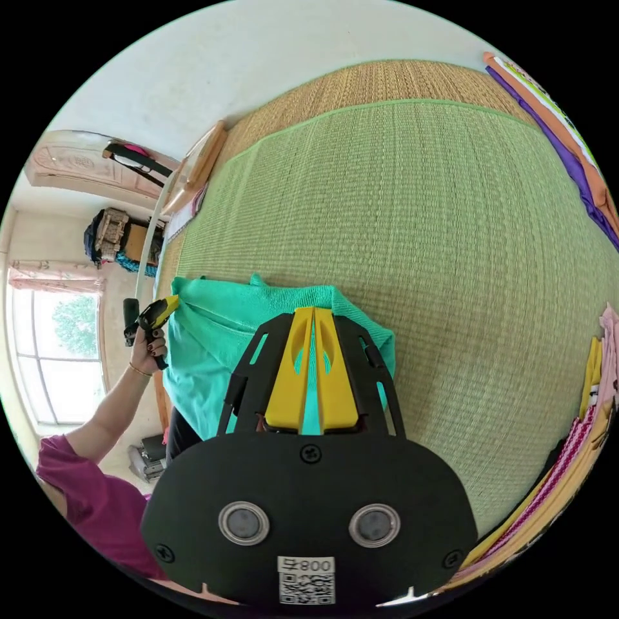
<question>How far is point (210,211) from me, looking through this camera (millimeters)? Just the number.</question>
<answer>370</answer>
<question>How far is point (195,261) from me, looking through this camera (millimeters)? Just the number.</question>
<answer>390</answer>
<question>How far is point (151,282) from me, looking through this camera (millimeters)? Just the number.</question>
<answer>1835</answer>
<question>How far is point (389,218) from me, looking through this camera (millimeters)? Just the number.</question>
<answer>159</answer>
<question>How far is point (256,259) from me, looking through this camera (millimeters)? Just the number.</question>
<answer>259</answer>
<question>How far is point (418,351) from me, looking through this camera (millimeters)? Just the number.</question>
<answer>141</answer>
